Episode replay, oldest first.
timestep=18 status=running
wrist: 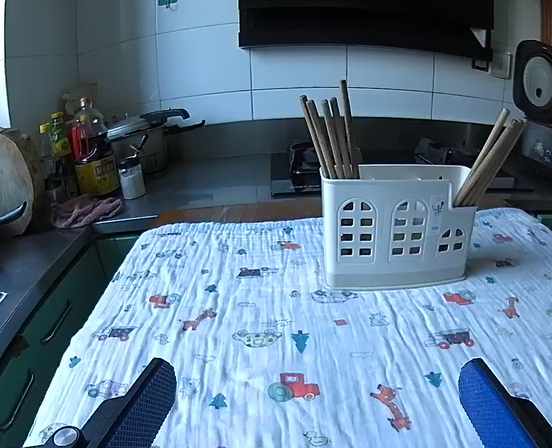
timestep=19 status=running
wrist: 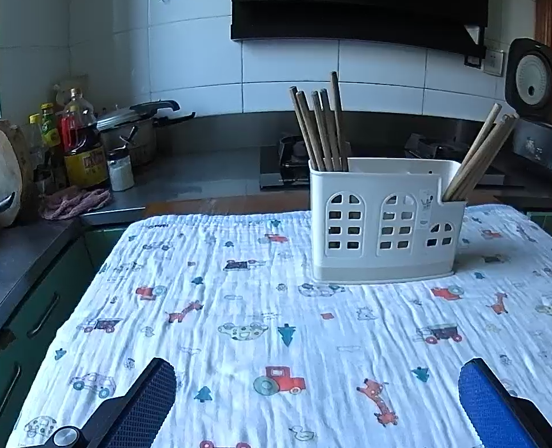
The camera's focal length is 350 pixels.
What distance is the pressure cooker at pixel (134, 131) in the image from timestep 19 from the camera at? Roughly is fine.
852 millimetres from the camera.

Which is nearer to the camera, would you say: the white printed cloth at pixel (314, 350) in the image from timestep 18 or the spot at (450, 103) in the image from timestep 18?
The white printed cloth at pixel (314, 350) in the image from timestep 18, it seems.

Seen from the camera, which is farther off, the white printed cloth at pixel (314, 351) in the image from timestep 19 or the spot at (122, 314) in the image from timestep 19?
The spot at (122, 314) in the image from timestep 19, it's more distant.

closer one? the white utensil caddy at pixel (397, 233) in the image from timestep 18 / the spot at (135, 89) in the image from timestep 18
That would be the white utensil caddy at pixel (397, 233) in the image from timestep 18.

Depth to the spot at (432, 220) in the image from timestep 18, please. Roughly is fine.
Approximately 383 millimetres.

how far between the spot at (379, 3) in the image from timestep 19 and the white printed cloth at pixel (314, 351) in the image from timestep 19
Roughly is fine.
About 1095 millimetres, straight-line.

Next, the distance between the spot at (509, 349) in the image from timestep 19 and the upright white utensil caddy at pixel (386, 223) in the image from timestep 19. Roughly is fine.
They're about 200 millimetres apart.

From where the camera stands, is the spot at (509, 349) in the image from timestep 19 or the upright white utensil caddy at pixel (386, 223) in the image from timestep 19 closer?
The spot at (509, 349) in the image from timestep 19.

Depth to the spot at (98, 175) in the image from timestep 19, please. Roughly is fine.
Roughly 870 millimetres.

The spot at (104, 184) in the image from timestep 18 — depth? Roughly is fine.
Approximately 882 millimetres.

